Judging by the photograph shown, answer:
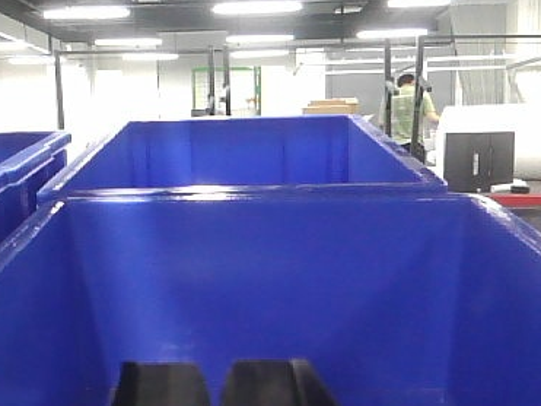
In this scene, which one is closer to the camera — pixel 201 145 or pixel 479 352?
pixel 479 352

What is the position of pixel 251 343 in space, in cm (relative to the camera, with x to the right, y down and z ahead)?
(-1.6, 11.6, 59.3)

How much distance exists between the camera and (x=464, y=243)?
0.578 m

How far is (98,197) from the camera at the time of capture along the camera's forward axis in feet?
1.874

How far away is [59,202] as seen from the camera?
55.9 cm

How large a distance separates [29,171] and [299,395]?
565mm

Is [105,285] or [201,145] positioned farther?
[201,145]

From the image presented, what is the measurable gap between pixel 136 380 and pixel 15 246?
1.238ft

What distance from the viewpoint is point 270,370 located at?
10.8 centimetres

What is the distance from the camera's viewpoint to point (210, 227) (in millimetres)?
572

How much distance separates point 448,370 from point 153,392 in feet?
1.734

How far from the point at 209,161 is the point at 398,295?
0.510 meters

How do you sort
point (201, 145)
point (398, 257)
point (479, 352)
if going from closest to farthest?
point (479, 352) < point (398, 257) < point (201, 145)

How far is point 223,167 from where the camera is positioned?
1044 millimetres

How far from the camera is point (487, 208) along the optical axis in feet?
1.792

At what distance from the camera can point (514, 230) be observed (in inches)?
19.11

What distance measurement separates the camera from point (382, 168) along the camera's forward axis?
0.794 m

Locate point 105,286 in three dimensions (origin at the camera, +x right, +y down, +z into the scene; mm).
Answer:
(-133, 68, 577)

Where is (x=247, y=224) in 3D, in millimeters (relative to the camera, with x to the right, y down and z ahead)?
(-18, 17, 573)

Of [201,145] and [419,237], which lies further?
[201,145]

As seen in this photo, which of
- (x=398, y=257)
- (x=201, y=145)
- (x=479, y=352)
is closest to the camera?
(x=479, y=352)

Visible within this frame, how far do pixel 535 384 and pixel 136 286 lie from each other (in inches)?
11.80

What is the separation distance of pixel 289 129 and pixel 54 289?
1.908 ft
